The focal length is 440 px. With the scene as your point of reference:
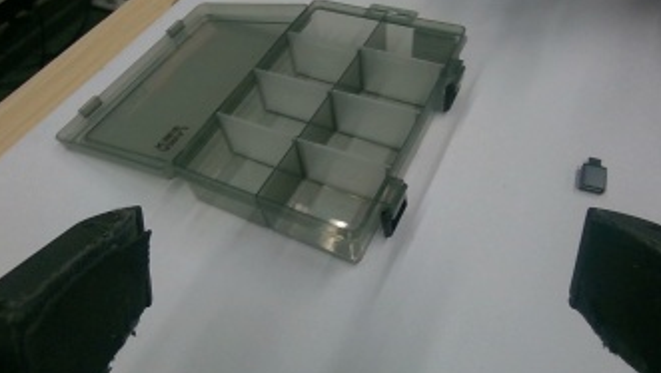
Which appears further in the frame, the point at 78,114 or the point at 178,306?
the point at 78,114

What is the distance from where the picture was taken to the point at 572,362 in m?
0.223

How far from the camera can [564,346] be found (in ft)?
0.748

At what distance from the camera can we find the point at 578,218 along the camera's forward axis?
271mm

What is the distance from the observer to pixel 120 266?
0.237 ft

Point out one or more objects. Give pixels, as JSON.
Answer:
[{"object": "box", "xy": [298, 134]}]

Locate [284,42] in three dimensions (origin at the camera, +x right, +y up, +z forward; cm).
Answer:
(-3.7, 11.4, 34.5)

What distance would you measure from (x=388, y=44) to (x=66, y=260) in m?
0.341

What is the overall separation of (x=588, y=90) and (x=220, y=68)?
29.9 cm

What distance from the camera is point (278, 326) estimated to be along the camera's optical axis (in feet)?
0.815

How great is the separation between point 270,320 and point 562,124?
0.245 metres

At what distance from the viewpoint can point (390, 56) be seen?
12.34 inches

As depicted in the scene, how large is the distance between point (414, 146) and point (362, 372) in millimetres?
151

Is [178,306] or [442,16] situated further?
[442,16]

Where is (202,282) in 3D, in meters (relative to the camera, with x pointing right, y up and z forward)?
(-0.080, -0.060, 0.269)

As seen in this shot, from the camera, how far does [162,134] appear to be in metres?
0.339

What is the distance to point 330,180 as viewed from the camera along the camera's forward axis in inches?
11.50

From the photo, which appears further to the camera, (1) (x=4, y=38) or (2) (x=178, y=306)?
(1) (x=4, y=38)
